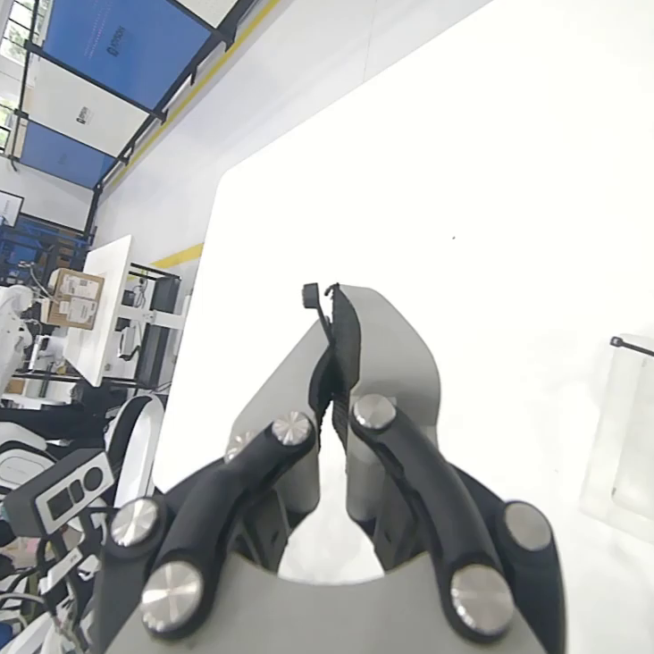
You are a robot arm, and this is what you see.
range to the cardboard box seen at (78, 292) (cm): 161
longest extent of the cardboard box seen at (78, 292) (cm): 23
